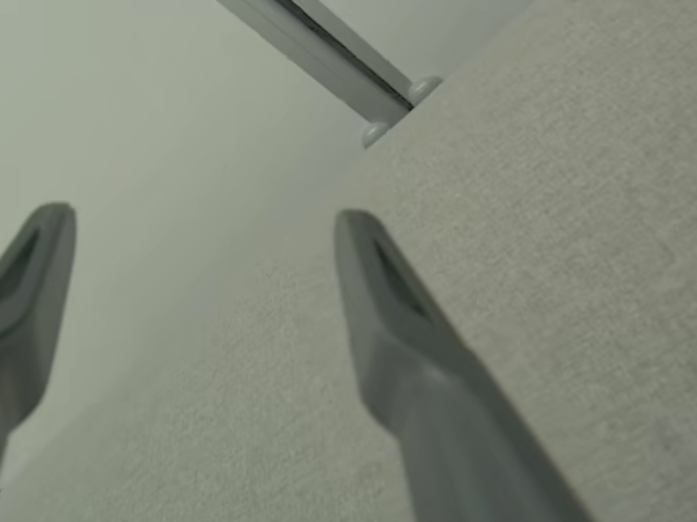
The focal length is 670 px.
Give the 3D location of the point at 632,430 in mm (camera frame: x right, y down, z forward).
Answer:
(79, 48, 212)

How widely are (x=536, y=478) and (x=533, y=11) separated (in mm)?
380

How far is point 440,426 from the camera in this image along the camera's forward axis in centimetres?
7.6

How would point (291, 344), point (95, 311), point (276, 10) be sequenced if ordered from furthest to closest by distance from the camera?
1. point (95, 311)
2. point (276, 10)
3. point (291, 344)

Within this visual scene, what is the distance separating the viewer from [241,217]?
2.627 feet

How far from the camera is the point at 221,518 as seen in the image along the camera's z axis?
0.321 metres

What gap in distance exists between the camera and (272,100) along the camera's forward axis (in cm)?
70.5

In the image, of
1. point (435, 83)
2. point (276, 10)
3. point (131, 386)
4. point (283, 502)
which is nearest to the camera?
point (283, 502)

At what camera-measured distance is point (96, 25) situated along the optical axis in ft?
2.061

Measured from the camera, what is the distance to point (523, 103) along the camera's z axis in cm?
33.7

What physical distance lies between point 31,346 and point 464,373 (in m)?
0.052

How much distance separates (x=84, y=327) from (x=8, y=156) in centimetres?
28.4

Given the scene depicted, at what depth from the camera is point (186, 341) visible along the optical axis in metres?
0.479

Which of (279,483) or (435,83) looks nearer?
(279,483)

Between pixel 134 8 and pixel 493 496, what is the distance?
0.660 m

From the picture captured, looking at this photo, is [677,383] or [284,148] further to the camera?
[284,148]

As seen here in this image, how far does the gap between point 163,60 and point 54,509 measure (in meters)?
0.442

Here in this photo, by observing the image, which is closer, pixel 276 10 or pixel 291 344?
pixel 291 344

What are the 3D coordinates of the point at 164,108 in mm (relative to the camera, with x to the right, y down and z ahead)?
(-203, -169, 697)

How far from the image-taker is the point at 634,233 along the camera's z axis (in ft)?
0.812

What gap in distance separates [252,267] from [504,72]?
209 millimetres

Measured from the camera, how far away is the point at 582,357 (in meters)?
0.235

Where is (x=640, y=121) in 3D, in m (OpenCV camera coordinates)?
(0.110, -0.055, 0.273)
